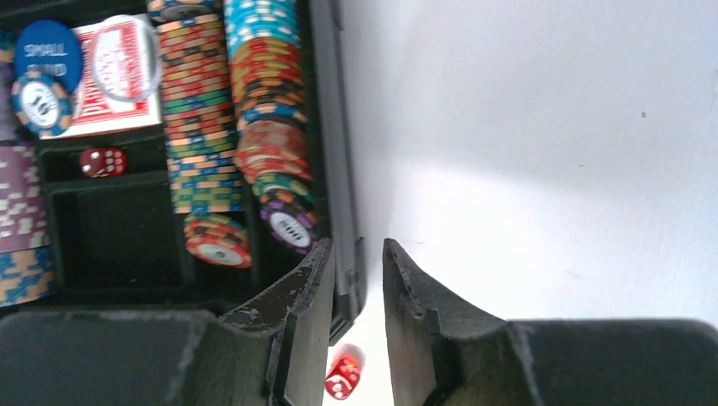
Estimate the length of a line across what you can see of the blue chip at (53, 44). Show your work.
Real size ~ 3.2 cm
Opposite edges: (44, 72), (60, 24)
Apparent size = sqrt((60 - 44)**2 + (72 - 24)**2) = 51 px
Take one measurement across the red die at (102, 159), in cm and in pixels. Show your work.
Real size ~ 1.8 cm
Opposite edges: (102, 148), (103, 176)
Apparent size = sqrt((103 - 102)**2 + (176 - 148)**2) = 28 px
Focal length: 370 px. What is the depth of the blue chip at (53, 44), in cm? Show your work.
Distance = focal length * real size / apparent size = 370 * 3.2 / 51 = 23.2 cm
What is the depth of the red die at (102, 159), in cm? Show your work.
Distance = focal length * real size / apparent size = 370 * 1.8 / 28 = 23.8 cm
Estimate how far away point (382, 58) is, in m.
0.211
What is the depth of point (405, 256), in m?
0.120
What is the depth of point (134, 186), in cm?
24.0
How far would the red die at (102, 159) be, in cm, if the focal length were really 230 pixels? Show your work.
Distance = focal length * real size / apparent size = 230 * 1.8 / 28 = 14.8 cm
